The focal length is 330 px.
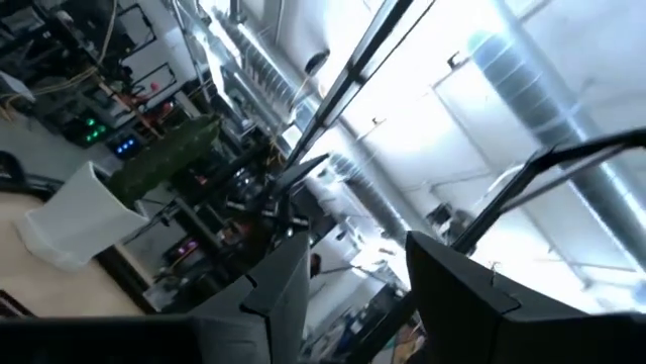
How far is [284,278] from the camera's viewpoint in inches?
2.85

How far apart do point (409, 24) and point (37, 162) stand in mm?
3372

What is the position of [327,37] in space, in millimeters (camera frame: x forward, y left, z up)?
(3790, -23, 1715)

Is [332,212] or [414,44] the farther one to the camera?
[332,212]

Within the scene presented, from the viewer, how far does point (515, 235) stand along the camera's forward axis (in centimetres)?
347.5

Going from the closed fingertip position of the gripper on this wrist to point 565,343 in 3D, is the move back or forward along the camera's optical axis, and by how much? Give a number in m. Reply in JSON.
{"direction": "back", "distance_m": 0.066}

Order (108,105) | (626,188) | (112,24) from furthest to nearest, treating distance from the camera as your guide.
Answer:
(108,105)
(112,24)
(626,188)

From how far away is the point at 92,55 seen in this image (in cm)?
381.7

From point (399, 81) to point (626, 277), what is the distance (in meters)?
2.64

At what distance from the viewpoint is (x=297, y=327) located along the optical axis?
0.274ft

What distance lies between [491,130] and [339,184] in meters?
2.83

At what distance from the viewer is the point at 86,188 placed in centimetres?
53.2

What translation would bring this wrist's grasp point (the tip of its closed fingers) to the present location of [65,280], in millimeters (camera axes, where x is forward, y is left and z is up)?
(419, 436, -136)

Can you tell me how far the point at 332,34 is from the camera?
12.062ft

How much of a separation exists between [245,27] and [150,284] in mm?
4702

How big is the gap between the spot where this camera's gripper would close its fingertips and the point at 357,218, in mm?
5522

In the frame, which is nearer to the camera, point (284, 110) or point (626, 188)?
point (626, 188)

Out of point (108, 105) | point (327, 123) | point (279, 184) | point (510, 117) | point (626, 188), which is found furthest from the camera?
point (108, 105)

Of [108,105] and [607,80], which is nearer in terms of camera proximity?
[607,80]

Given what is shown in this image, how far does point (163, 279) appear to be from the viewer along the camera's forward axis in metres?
0.82

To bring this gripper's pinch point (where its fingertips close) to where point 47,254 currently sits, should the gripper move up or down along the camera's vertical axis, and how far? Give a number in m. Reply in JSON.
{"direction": "down", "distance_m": 0.090}

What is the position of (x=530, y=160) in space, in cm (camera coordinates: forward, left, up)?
(94.0, -59.4, 7.3)

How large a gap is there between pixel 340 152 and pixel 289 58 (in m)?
1.59

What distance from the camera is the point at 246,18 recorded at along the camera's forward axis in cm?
471.0

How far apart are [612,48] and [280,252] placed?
231.4 cm

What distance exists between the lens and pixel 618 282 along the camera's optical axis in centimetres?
284.7

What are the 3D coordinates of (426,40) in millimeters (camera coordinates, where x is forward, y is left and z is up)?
(2720, -845, 1208)
